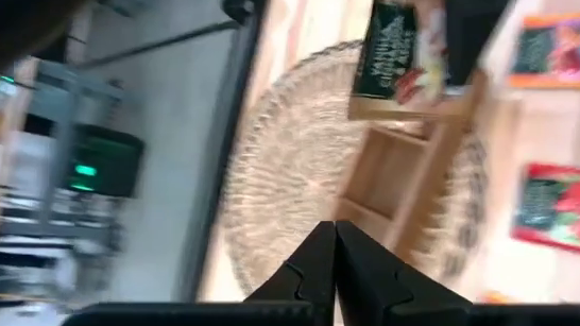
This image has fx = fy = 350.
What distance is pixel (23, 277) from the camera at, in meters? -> 2.943
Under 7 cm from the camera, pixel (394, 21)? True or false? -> False.
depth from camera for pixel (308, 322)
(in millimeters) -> 34
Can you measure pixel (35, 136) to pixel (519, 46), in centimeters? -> 309.2
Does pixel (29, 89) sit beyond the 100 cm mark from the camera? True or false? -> True.
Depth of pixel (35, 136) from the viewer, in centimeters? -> 259.6
